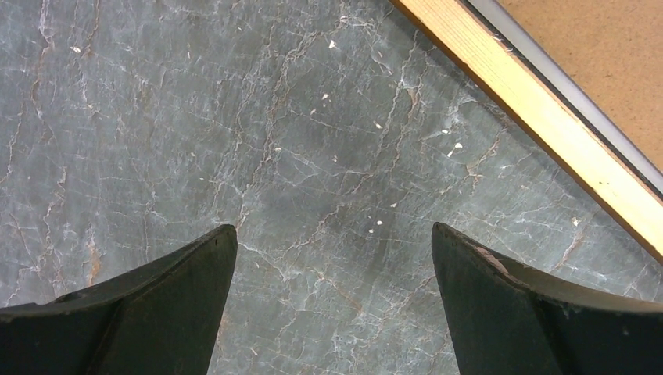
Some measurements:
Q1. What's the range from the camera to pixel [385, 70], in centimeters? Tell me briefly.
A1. The distance between the lens and pixel [385, 70] is 17.3 centimeters.

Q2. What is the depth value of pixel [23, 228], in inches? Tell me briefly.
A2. From where the picture was taken, pixel [23, 228] is about 9.7 inches away.

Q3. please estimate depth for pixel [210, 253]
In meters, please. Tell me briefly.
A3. Seen from the camera, pixel [210, 253] lies at a depth of 0.117 meters.

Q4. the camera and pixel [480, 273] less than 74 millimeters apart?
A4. no

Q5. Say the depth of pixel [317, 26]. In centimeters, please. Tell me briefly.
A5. Seen from the camera, pixel [317, 26] lies at a depth of 17.3 centimeters.

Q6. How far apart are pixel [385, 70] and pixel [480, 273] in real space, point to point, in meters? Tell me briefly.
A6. Measured point to point, pixel [385, 70] and pixel [480, 273] are 0.115 meters apart.

